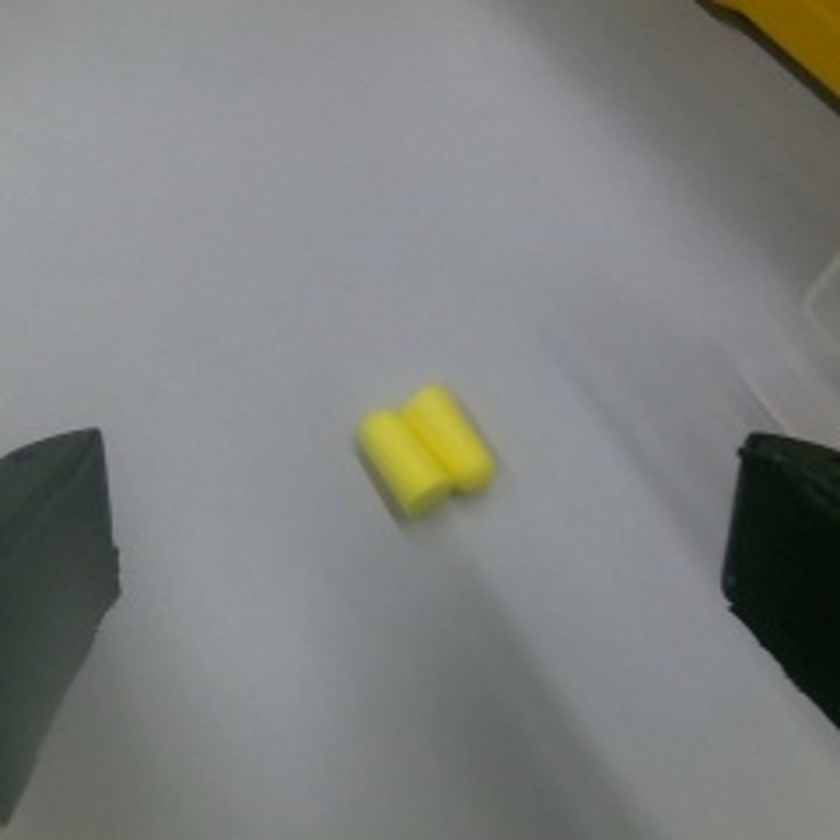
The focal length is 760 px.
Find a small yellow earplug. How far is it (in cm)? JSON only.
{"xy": [435, 414], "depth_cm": 17.1}
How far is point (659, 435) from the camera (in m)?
0.177
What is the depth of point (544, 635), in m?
0.157
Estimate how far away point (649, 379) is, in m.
0.184
